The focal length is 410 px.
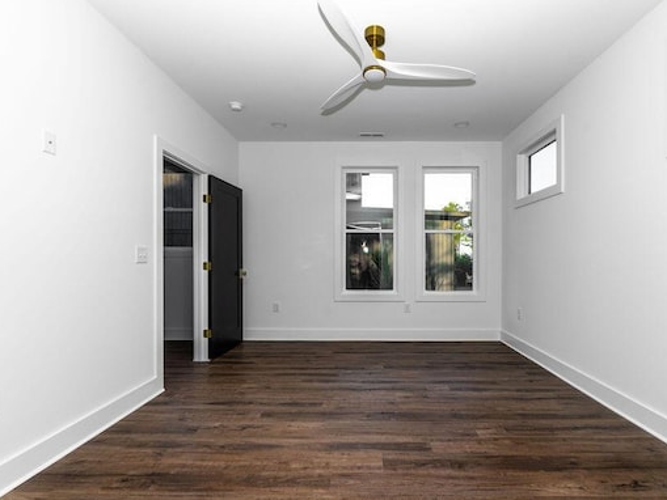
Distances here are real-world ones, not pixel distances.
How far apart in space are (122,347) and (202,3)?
224 cm

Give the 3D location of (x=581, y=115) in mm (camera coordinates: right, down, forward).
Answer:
(2009, -1087, 3217)

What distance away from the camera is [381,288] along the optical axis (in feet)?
17.7

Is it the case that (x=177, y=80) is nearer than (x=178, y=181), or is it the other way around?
(x=177, y=80)

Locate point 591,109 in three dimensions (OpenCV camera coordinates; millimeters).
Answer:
(1996, -1087, 3063)

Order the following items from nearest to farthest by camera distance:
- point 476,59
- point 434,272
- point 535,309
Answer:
point 476,59
point 535,309
point 434,272

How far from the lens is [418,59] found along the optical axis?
10.1 feet

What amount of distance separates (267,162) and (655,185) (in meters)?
4.21

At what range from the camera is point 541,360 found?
3.86 m

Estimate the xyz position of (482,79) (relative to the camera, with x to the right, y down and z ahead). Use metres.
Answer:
(1.26, -1.43, 3.40)

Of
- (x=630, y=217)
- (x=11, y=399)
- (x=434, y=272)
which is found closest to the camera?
(x=11, y=399)

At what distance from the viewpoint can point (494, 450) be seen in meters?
2.17

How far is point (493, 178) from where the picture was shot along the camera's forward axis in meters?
5.17

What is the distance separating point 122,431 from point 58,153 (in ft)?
5.46

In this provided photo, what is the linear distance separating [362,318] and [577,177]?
3010mm

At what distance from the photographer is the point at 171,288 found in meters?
5.47

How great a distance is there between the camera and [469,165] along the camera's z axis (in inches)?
206

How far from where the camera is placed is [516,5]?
94.9 inches

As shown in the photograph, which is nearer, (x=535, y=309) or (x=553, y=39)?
(x=553, y=39)

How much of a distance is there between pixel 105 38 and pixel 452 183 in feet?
13.2

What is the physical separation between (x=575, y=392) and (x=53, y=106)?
13.0ft

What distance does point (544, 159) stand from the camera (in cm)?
421

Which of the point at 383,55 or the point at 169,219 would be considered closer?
the point at 383,55
